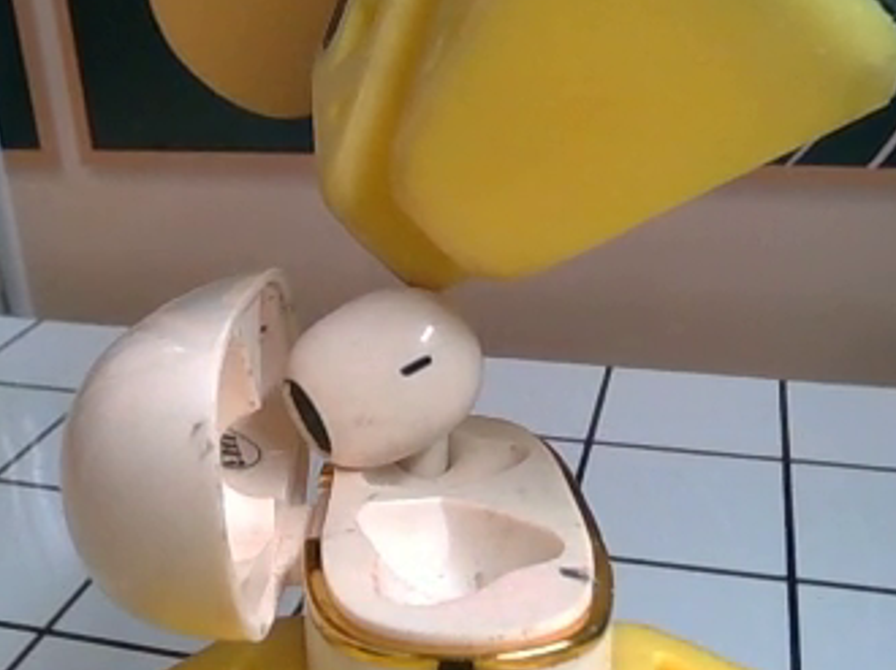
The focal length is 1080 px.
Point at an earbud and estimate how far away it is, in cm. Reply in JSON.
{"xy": [386, 372], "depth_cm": 9.3}
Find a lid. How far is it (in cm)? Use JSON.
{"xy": [188, 462], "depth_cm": 8.1}
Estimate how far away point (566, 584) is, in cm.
8.1
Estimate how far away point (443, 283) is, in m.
0.10
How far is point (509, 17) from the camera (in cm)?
8.1
